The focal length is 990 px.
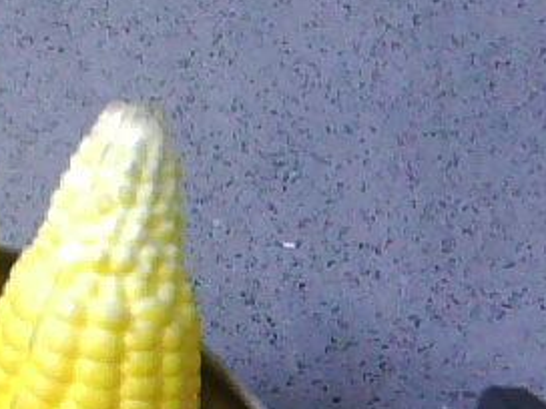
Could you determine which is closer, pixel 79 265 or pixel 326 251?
pixel 79 265

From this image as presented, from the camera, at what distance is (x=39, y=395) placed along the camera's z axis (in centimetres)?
16.6

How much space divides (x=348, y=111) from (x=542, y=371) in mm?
133

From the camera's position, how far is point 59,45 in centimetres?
46.1

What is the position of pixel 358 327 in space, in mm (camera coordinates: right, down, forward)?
(30, 43, 350)

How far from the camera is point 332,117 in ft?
1.341

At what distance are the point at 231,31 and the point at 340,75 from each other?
0.193 ft

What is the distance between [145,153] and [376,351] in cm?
19.1

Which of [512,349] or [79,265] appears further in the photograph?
[512,349]

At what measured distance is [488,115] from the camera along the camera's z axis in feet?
1.301

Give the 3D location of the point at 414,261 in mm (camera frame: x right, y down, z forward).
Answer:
(51, 21, 363)

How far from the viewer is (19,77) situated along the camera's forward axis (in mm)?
452

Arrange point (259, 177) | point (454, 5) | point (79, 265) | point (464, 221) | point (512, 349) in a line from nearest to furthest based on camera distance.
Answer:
point (79, 265), point (512, 349), point (464, 221), point (259, 177), point (454, 5)

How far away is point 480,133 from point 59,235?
251mm

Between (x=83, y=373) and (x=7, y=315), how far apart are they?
0.74 inches

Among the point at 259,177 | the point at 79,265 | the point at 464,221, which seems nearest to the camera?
the point at 79,265

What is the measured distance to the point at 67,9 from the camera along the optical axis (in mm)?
476

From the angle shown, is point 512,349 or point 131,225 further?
point 512,349

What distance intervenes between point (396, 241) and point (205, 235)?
0.236ft

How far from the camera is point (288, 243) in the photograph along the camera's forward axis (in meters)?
0.375

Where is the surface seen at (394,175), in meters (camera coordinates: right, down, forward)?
(0.046, -0.011, 0.387)

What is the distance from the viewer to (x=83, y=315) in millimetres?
167

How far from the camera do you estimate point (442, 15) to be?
43.4 centimetres
